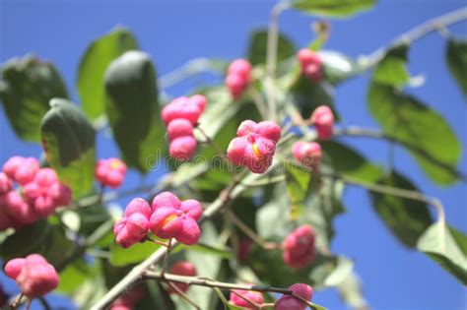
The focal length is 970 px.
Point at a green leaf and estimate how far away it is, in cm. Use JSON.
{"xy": [134, 108], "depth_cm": 32.4}
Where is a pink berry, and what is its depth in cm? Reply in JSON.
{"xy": [254, 145], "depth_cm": 24.5}
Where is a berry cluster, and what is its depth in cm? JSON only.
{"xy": [160, 220], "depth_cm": 23.7}
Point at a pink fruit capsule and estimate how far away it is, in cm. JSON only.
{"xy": [323, 121], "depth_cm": 30.4}
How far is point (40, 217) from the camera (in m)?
0.294
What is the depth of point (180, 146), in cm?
27.5
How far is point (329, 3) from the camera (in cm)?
39.1
